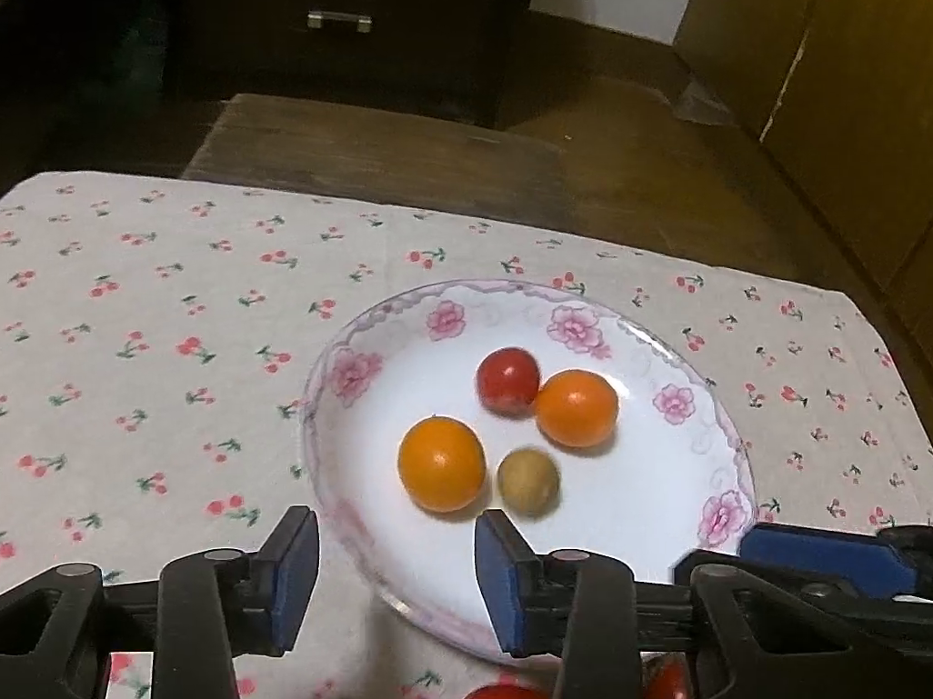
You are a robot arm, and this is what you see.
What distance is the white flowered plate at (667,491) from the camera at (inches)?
11.0 in

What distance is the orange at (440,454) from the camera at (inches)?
9.7 in

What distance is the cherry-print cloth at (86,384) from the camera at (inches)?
11.1 in

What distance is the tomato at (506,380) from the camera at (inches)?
11.4 in

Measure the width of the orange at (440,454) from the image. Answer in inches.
1.3 in

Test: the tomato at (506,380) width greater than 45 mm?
no

